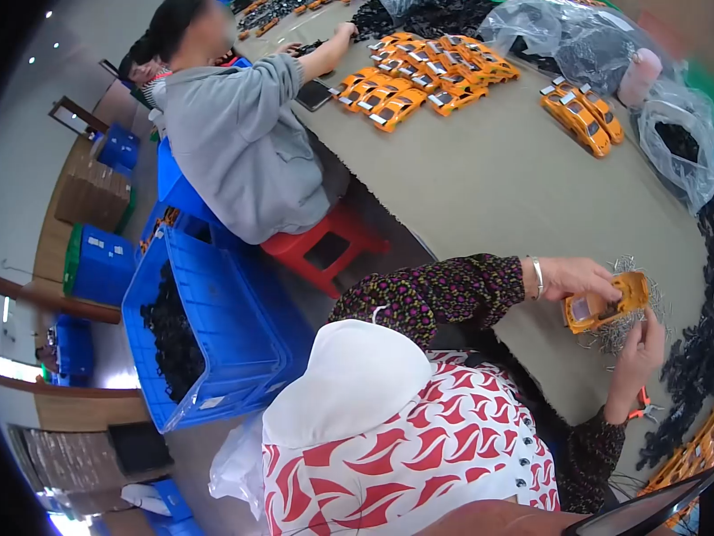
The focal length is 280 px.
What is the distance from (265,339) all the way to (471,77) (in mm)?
945

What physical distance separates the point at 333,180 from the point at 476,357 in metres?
0.57

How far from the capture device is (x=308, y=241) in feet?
2.93

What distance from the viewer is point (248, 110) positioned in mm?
442

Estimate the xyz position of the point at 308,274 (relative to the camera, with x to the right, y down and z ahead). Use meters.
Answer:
(-0.179, 0.026, 1.009)

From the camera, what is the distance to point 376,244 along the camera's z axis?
3.835 ft

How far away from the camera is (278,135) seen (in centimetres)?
58.0

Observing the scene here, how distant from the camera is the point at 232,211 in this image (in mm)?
648

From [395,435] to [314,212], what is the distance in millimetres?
615

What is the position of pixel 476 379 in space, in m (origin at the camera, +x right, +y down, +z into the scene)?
(0.128, 0.124, 0.265)

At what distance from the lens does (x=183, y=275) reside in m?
0.74

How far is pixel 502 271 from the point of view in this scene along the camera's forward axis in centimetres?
29.3

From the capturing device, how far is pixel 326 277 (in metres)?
1.06

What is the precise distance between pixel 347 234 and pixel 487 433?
0.92 meters

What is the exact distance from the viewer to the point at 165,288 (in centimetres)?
91.7

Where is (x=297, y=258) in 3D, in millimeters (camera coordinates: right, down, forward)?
(-201, -32, 924)

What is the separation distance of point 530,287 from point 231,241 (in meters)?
1.24
